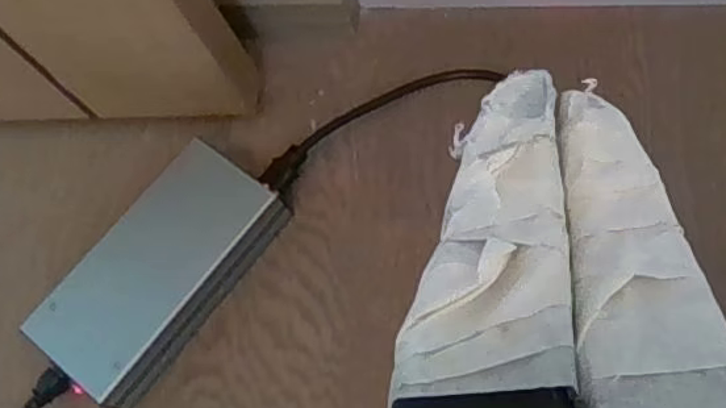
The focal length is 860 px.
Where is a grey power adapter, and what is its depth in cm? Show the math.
Pixel: (112, 325)
Opposite edges: (68, 374), (249, 178)
Size in pixels = √((249 - 68)² + (374 - 178)²) = 267 px
Physical size ≈ 20.4 cm
Distance = focal length · physical size / size in pixels = 860 · 20.4 / 267 = 65.7 cm
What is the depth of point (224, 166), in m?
0.726
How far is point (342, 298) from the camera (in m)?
0.728
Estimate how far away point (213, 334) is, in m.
0.721
